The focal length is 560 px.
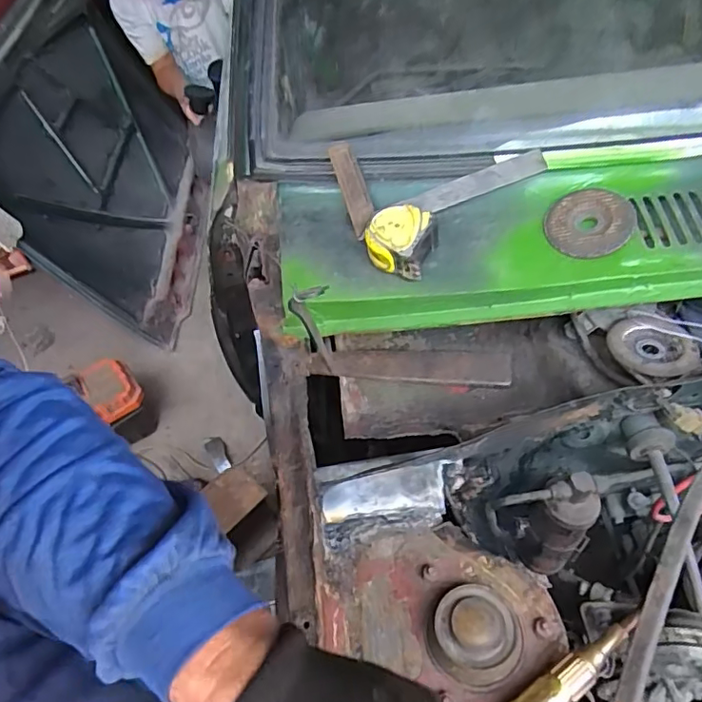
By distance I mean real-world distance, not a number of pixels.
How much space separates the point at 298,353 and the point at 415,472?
0.562 ft

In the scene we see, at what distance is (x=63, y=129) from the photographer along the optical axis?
66.68 inches

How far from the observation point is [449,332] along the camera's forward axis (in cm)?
69.9

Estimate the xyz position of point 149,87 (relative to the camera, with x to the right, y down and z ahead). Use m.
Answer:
(-0.713, -0.930, 2.026)

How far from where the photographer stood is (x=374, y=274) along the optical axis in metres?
0.58

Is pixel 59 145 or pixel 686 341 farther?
pixel 59 145

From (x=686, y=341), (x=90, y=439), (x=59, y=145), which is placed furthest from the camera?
(x=59, y=145)

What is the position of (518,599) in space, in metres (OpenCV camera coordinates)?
(0.139, 0.206, 0.452)

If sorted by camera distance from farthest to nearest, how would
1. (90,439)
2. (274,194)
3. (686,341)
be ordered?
(274,194) → (686,341) → (90,439)

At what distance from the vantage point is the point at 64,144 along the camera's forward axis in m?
1.70

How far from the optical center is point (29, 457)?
28.4 cm

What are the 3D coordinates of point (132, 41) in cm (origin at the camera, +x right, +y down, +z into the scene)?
(-70.4, -99.7, 185.2)

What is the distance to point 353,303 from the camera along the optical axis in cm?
56.7

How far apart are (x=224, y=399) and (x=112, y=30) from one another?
1.26 metres

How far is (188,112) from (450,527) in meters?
1.72

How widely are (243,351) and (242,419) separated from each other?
2.567 feet

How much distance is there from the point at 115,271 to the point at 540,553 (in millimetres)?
1487

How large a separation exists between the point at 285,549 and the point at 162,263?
175.1 cm

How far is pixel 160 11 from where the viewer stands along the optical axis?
1840 mm

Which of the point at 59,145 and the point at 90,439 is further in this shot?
the point at 59,145

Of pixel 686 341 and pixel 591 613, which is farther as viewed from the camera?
pixel 686 341

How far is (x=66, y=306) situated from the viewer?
6.291 feet

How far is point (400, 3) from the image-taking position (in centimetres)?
62.2
